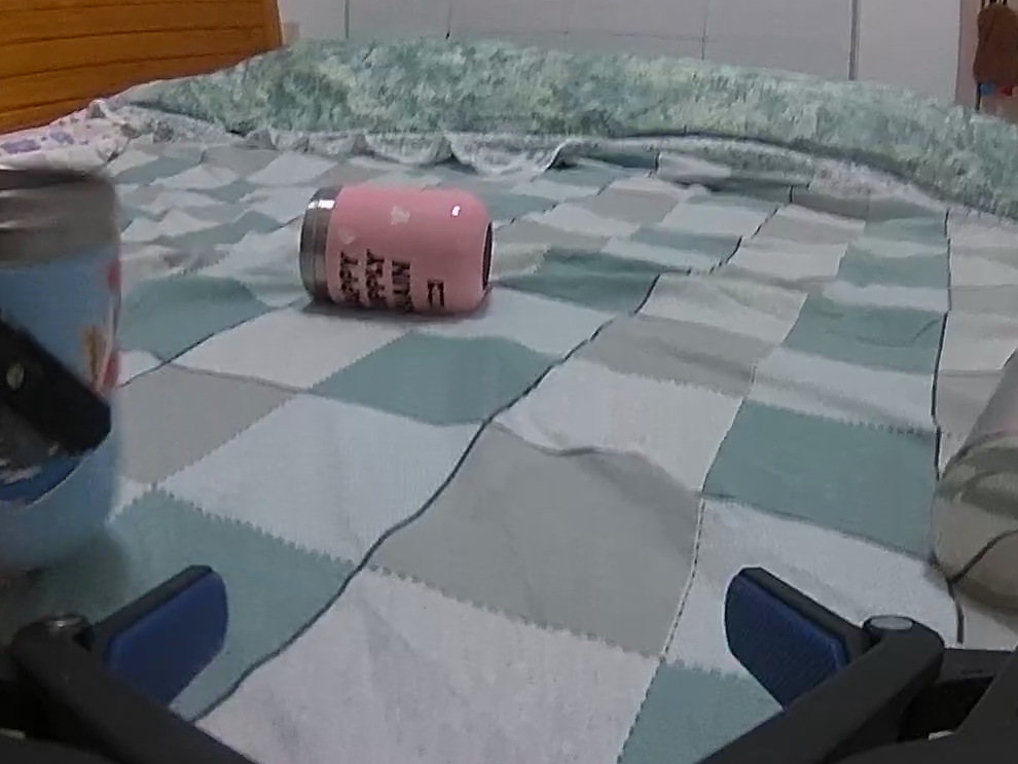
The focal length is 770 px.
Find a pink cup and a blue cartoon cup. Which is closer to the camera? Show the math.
Pink cup: at (396, 251), depth ≈ 46.9 cm
Blue cartoon cup: at (35, 516), depth ≈ 18.4 cm
Comparison: 18.4 < 46.9
Closer to the camera: blue cartoon cup
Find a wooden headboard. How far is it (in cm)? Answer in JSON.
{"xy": [36, 30], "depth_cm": 142.7}
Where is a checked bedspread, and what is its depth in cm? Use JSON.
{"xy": [581, 474], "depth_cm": 29.4}
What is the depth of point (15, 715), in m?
0.074
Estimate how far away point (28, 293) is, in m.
0.158
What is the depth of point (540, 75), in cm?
116.3
